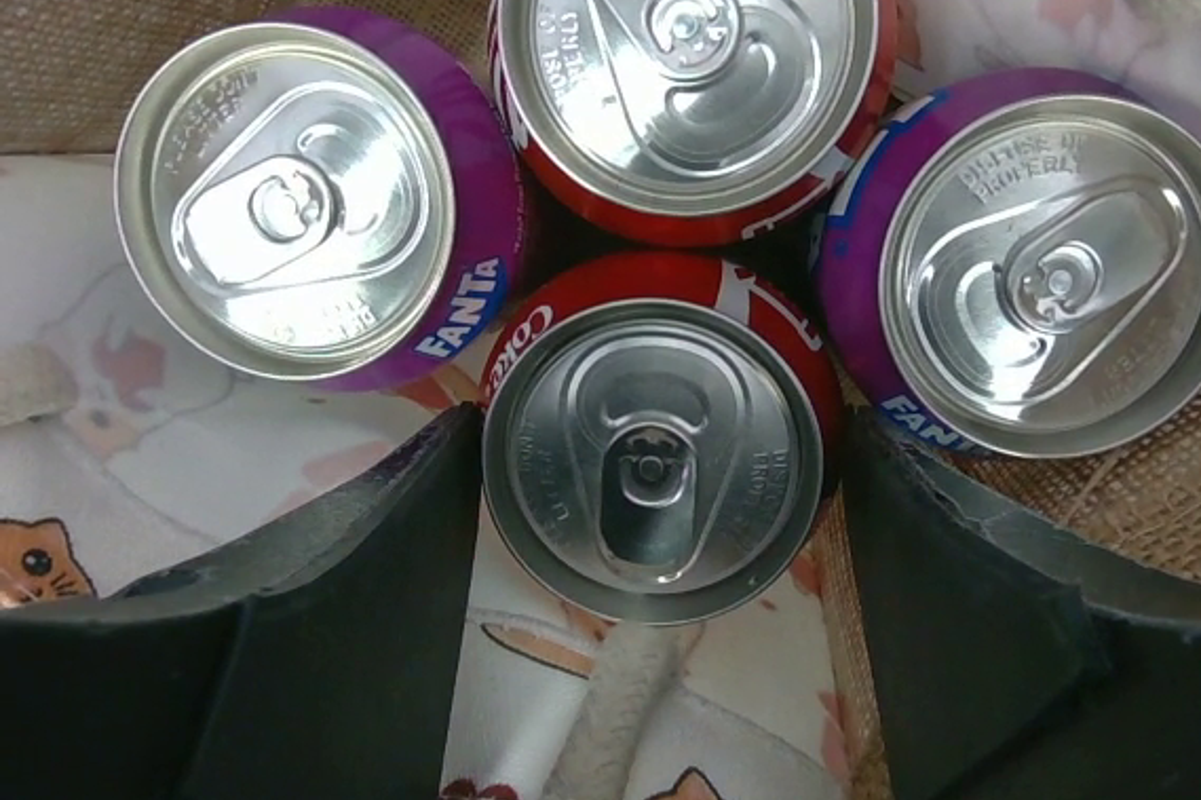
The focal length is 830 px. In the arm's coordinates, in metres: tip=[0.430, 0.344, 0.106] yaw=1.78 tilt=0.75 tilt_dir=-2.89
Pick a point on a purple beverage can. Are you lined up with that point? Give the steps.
Purple beverage can: at (326, 203)
Where the gripper would land if it went straight down: (665, 435)
Gap right in the image ~ -0.050 m
Gap up in the image ~ 0.041 m
Image right, in the arm's axes = (cos(yaw), sin(yaw)) = (cos(1.78), sin(1.78)) = (-0.208, 0.978)
Image up, in the arm's axes = (-sin(yaw), cos(yaw)) = (-0.978, -0.208)
Move = gap right * image right + gap up * image up = -0.050 * (-0.208, 0.978) + 0.041 * (-0.978, -0.208) = (-0.030, -0.057) m
New position = tip + move = (0.430, 0.344) + (-0.030, -0.057) = (0.400, 0.287) m
Length of the move = sqrt((-0.030)**2 + (-0.057)**2) = 0.064 m
Lined up (within 0.02 m)? 0.064 >= 0.02, so no
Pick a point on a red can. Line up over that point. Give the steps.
Red can: at (663, 425)
Where the gripper would land if it went straight down: (665, 435)
Gap right in the image ~ 0.000 m
Gap up in the image ~ 0.007 m
Image right, in the arm's axes = (cos(yaw), sin(yaw)) = (cos(1.78), sin(1.78)) = (-0.208, 0.978)
Image up, in the arm's axes = (-sin(yaw), cos(yaw)) = (-0.978, -0.208)
Move = gap right * image right + gap up * image up = 0.000 * (-0.208, 0.978) + 0.007 * (-0.978, -0.208) = (-0.007, -0.001) m
New position = tip + move = (0.430, 0.344) + (-0.007, -0.001) = (0.423, 0.343) m
Length of the move = sqrt((-0.007)**2 + (-0.001)**2) = 0.007 m
Lined up before the move (within 0.02 m)? 0.007 < 0.02, so yes
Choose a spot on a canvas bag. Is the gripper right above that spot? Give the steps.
Canvas bag: at (1185, 499)
Where the gripper would land if it went straight down: (665, 435)
Gap right in the image ~ 0.085 m
Gap up in the image ~ -0.006 m
Image right, in the arm's axes = (cos(yaw), sin(yaw)) = (cos(1.78), sin(1.78)) = (-0.208, 0.978)
Image up, in the arm's axes = (-sin(yaw), cos(yaw)) = (-0.978, -0.208)
Move = gap right * image right + gap up * image up = 0.085 * (-0.208, 0.978) + (-0.006) * (-0.978, -0.208) = (-0.012, 0.084) m
New position = tip + move = (0.430, 0.344) + (-0.012, 0.084) = (0.418, 0.428) m
Length of the move = sqrt((-0.012)**2 + 0.084**2) = 0.085 m
Lined up (within 0.02 m)? 0.085 >= 0.02, so no
